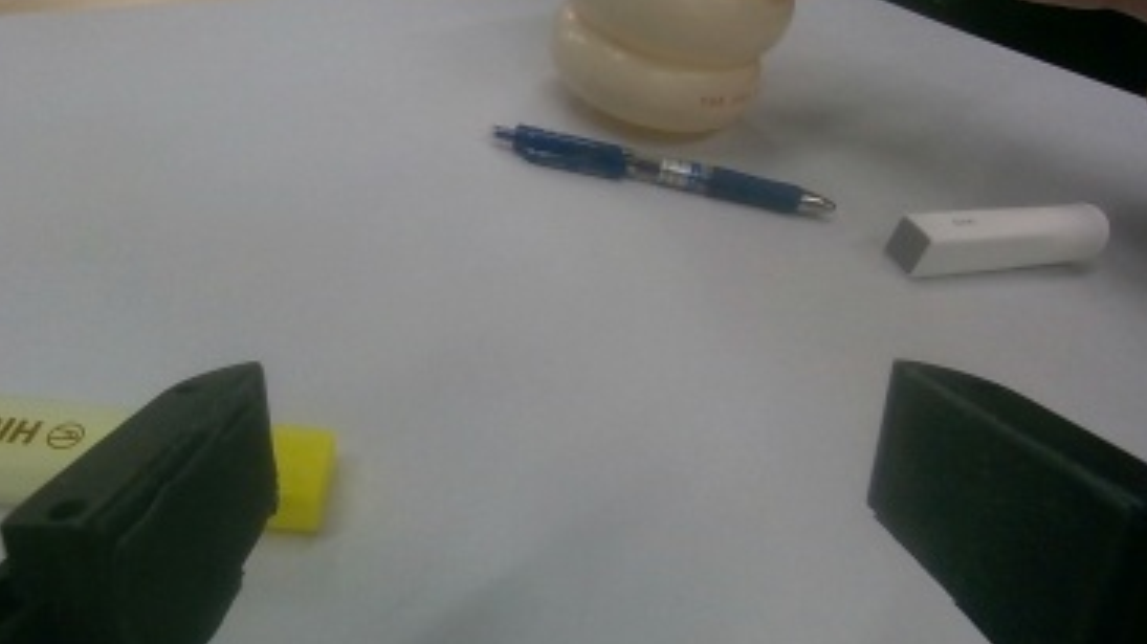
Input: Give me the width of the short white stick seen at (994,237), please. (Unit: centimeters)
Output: about 2.5 centimeters
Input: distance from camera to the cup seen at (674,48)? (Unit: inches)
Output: about 11.7 inches
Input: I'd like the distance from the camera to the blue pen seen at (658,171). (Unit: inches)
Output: about 11.1 inches
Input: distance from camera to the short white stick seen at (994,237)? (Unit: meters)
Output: about 0.257 meters
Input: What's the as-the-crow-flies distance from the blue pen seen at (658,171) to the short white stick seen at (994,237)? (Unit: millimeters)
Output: about 129 millimeters
